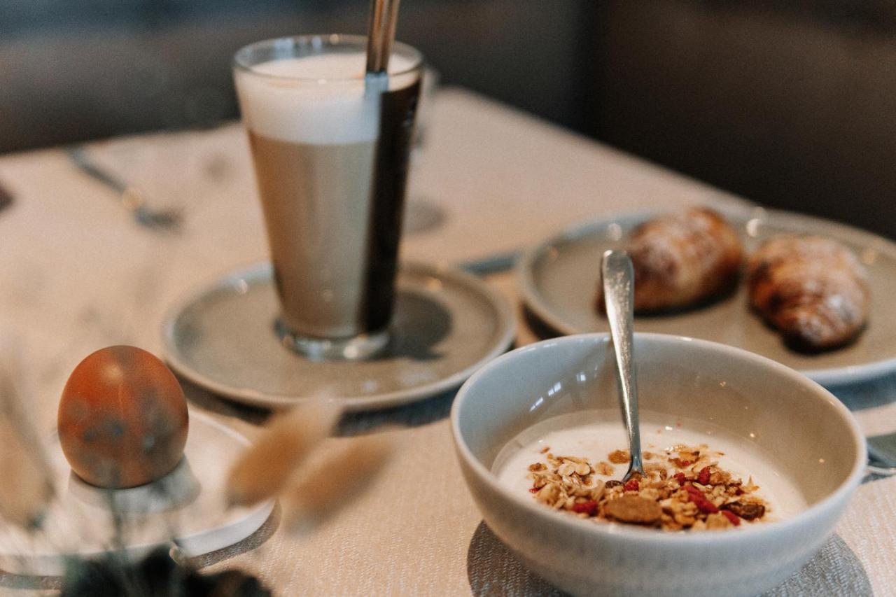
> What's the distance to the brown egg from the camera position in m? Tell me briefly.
Roughly 0.488 m.
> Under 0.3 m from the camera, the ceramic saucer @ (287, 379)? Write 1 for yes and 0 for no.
0
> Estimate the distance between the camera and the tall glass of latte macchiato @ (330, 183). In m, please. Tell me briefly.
Roughly 0.602 m from the viewpoint.
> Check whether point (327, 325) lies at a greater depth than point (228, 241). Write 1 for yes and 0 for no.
0
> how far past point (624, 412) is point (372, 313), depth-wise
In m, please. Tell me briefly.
Point (372, 313) is 0.129 m farther back.
